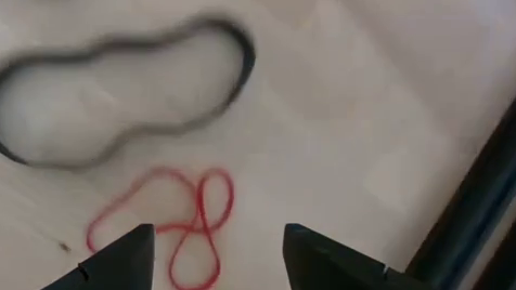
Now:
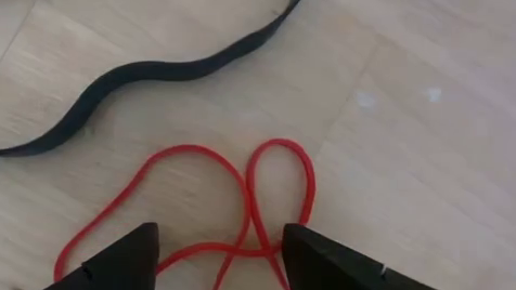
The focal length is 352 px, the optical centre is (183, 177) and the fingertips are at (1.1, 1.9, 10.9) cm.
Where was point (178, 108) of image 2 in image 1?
[163, 148]
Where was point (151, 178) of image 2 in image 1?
[145, 185]
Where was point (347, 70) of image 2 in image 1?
[256, 134]
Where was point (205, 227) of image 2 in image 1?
[173, 214]
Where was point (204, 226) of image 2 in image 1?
[172, 213]
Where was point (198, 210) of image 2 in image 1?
[170, 205]
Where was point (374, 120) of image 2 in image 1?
[266, 164]
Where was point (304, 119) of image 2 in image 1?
[231, 162]
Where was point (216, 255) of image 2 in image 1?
[179, 231]
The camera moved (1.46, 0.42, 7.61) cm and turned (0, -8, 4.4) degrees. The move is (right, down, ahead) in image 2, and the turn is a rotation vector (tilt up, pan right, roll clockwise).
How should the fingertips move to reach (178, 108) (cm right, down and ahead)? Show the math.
In image 1: (163, 148)
Lens distortion: small
Corrected for the turn = (163, 148) rotated by (0, 8, -4.4) degrees = (210, 148)
Shift in y = 148 - 108 = 40 px
Pixels from centre = 148 - 177 = -29 px
Depth = (focal length × move down - pixels from centre × move ahead) / shift = (352 × 0.42 - (-29) × 7.61) / 40 = (147.84 - (-220.69)) / 40 = 368.53 / 40 = 9.2 cm
Right of the camera = (x - centre x) × depth / focal length = (178 - 183) × 9.2 / 352 = -0.1 cm
Down from the camera = (y - centre y) × depth / focal length = (108 - 177) × 9.2 / 352 = -1.8 cm
Offset = (right, down, depth) - fingertips = (-0.1, -1.8, 9.2) - (1.1, 1.9, 10.9) = (-1.2, -3.7, -1.7) cm
Between the fingers? no
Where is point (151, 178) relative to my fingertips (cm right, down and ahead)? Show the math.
In image 1: (145, 185)
Lens distortion: small
Corrected for the turn = (145, 185) rotated by (0, 8, -4.4) degrees = (195, 186)
Shift in x = 195 - 151 = 44 px
Pixels from centre = 195 - 183 = 12 px
Depth = (focal length × move right - pixels from centre × move ahead) / shift = (352 × 1.46 - 12 × 7.61) / 44 = (513.92 - 91.32) / 44 = 422.6 / 44 = 9.6 cm
Right of the camera = (x - centre x) × depth / focal length = (151 - 183) × 9.6 / 352 = -0.9 cm
Down from the camera = (y - centre y) × depth / focal length = (178 - 177) × 9.6 / 352 = 0.0 cm
Offset = (right, down, depth) - fingertips = (-0.9, 0.0, 9.6) - (1.1, 1.9, 10.9) = (-2.0, -1.9, -1.3) cm
Between the fingers? no
